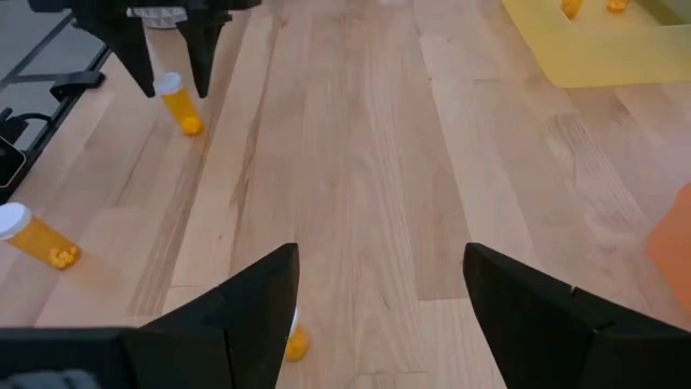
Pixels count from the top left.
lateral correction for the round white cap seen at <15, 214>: Left
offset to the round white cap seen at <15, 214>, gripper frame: Left 9.4 inches, then down 1.6 inches, then forward 4.8 inches
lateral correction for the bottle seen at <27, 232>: Left
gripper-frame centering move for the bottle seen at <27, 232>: Left 9.2 inches, then down 2.1 inches
